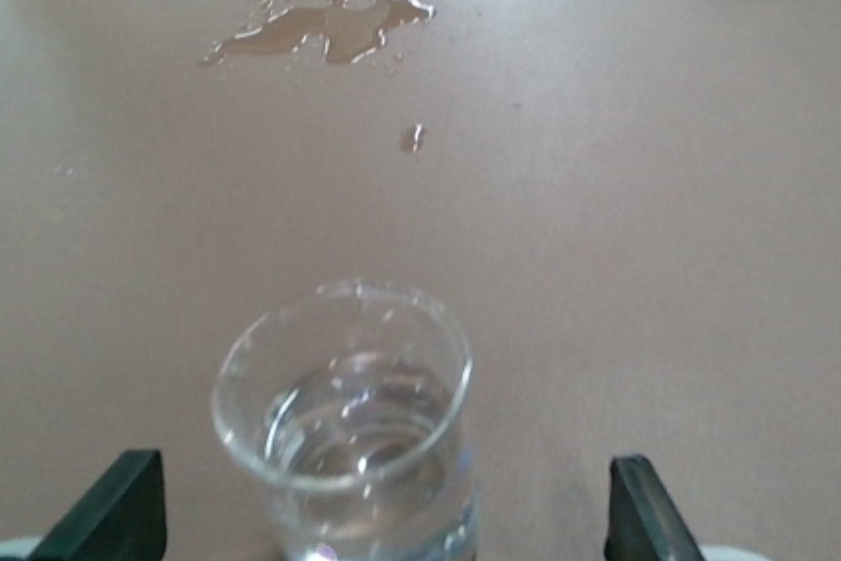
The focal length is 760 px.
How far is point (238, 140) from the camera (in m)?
0.318
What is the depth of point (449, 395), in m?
0.203
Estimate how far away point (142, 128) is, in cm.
33.3
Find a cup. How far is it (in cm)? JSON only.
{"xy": [342, 389], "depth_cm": 19.9}
